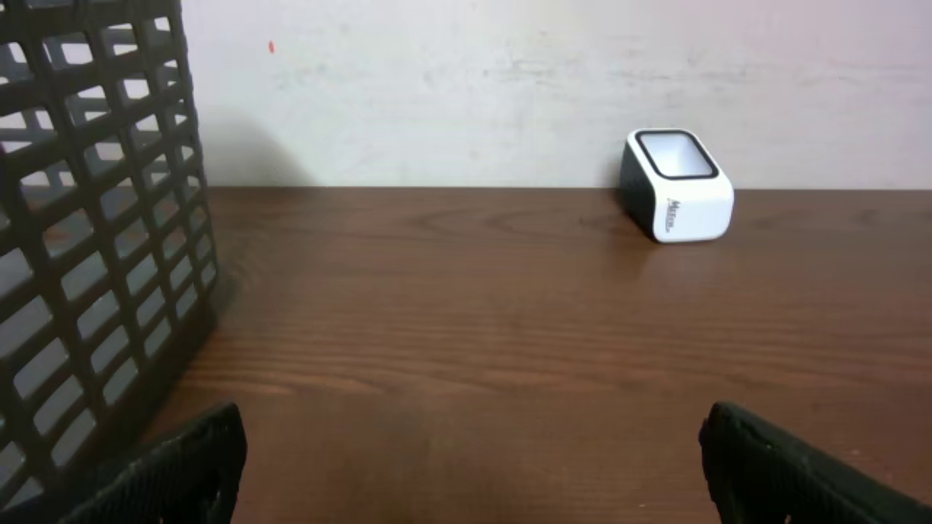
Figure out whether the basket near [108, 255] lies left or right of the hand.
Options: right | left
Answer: left
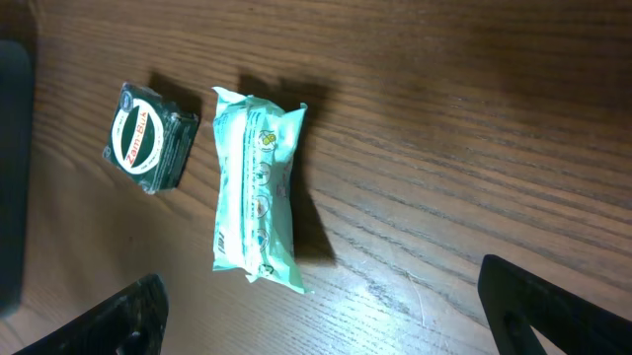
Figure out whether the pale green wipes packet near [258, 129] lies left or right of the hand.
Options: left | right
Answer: left
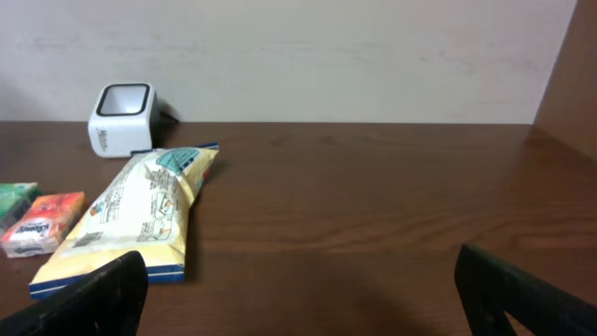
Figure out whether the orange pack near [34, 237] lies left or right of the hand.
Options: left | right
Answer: left
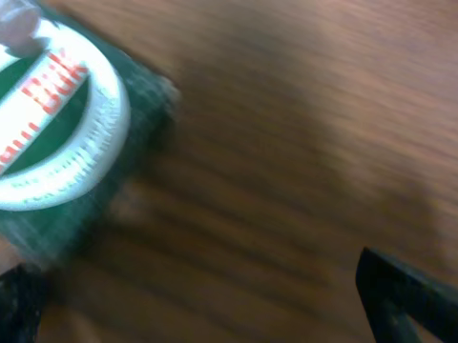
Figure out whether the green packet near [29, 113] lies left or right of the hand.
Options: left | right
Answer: left
